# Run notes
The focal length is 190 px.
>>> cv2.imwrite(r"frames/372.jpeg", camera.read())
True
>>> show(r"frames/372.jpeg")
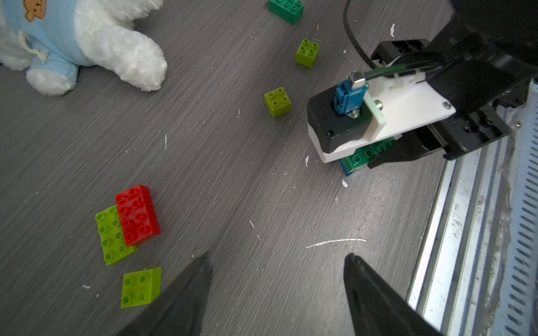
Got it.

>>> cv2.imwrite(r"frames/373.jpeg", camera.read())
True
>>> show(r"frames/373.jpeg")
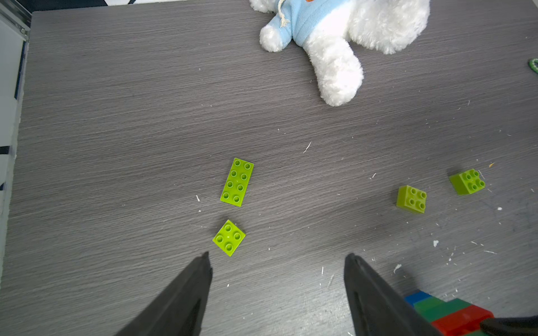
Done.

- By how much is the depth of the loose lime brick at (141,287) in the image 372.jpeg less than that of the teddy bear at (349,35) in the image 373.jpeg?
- 4.4 inches
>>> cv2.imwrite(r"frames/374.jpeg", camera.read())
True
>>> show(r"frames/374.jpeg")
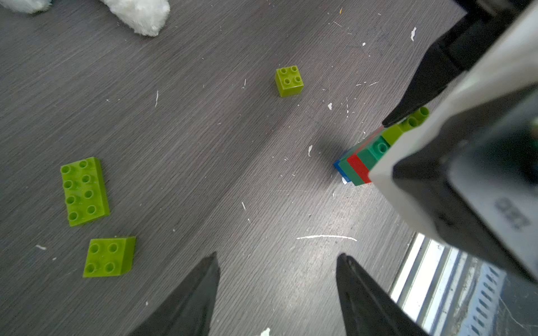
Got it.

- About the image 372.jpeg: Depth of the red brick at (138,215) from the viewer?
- approx. 9.0 inches
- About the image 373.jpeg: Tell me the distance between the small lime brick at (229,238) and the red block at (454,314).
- approx. 10.7 inches
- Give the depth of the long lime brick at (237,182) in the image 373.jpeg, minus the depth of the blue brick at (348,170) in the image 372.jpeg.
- 2.0 inches
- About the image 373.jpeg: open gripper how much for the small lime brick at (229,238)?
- approx. 1.2 inches
